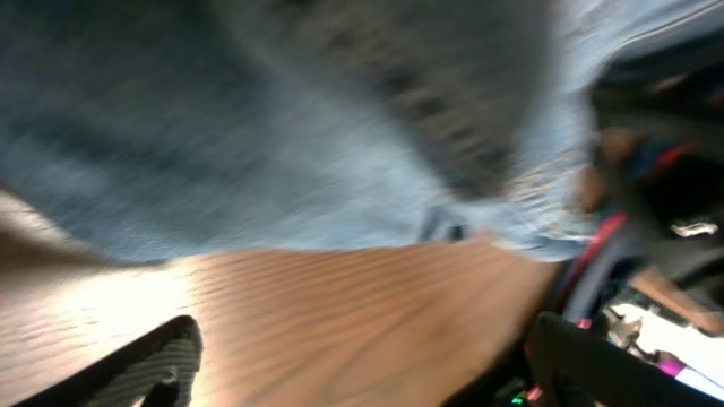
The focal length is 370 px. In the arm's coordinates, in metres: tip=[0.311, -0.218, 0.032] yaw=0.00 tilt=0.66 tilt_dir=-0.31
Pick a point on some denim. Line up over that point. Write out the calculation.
Denim: pixel (222, 124)
Where the gripper would land: (287, 243)
Error right in the picture ≈ -0.012 m
Error up in the picture ≈ 0.046 m
Picture right, in the arm's axes = (cos(yaw), sin(yaw)) = (cos(0.00), sin(0.00)) = (1.000, 0.000)
Picture up, in the arm's axes = (-sin(yaw), cos(yaw)) = (0.000, 1.000)
Move = error right × picture right + error up × picture up = -0.012 × (1.000, 0.000) + 0.046 × (0.000, 1.000) = (-0.012, 0.046) m
Goal = tip + move = (0.311, -0.218) + (-0.012, 0.046) = (0.299, -0.172) m
Length of the move = √((-0.012)² + 0.046²) = 0.048 m
Lined up to begin with (within 0.02 m)? 0.048 ≥ 0.02, so no
